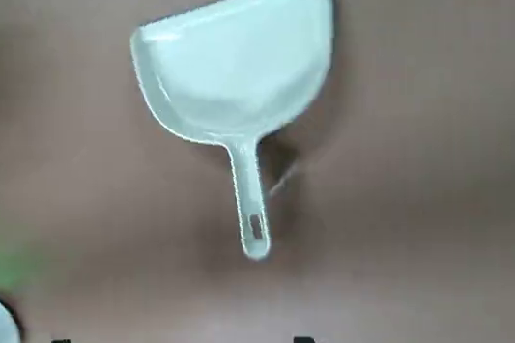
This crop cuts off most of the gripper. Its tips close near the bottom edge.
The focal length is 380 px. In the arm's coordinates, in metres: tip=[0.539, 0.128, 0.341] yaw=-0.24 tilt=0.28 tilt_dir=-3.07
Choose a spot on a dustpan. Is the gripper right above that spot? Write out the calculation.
Dustpan: pixel (228, 70)
Going straight down, the gripper lands at: (270, 200)
Gap right in the image ≈ -0.054 m
Gap up in the image ≈ 0.160 m
Image right, in the arm's axes = (cos(yaw), sin(yaw)) = (cos(-0.24), sin(-0.24)) = (0.971, -0.238)
Image up, in the arm's axes = (-sin(yaw), cos(yaw)) = (0.238, 0.971)
Move = gap right × image right + gap up × image up = -0.054 × (0.971, -0.238) + 0.160 × (0.238, 0.971) = (-0.014, 0.168) m
New position = tip + move = (0.539, 0.128) + (-0.014, 0.168) = (0.525, 0.296) m
Distance to move = √((-0.014)² + 0.168²) = 0.169 m
Lined up (within 0.02 m)? 0.169 ≥ 0.02, so no
